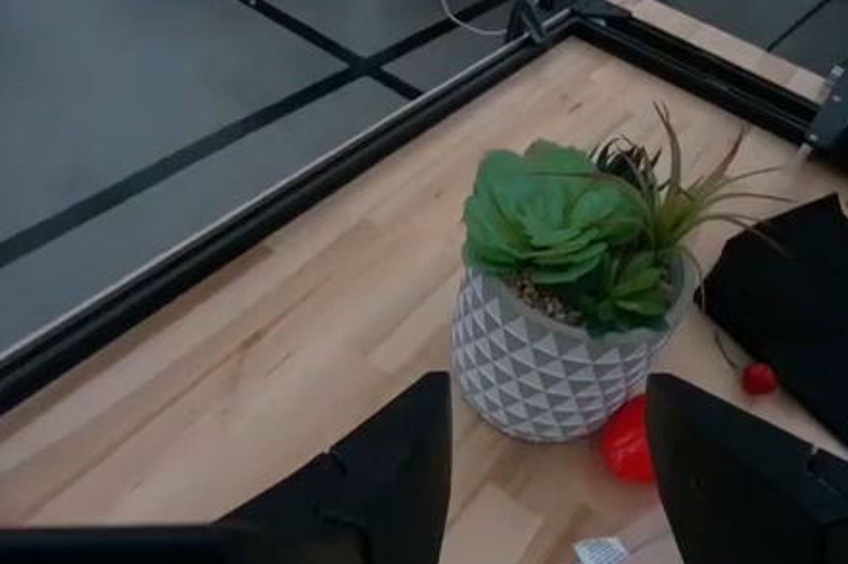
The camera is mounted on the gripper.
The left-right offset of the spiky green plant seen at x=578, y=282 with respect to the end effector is 3.3 cm right.
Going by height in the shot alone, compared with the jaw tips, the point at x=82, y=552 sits lower.
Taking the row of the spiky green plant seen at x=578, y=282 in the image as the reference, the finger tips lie below it.
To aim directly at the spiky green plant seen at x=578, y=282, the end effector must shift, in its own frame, down.
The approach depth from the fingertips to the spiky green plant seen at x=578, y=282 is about 21.6 cm.
